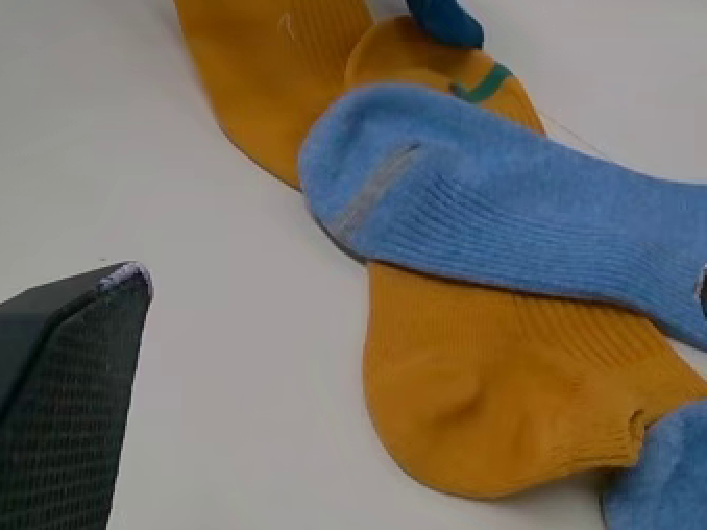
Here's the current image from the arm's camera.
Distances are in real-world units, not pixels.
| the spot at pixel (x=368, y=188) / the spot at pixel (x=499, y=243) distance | 46 millimetres |
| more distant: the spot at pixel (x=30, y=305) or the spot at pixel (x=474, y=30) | the spot at pixel (x=474, y=30) |
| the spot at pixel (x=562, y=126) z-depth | 323 millimetres |
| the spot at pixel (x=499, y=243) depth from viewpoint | 264 millimetres |
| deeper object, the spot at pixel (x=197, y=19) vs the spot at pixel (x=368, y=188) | the spot at pixel (x=197, y=19) |
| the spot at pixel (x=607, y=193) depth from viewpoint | 283 millimetres |
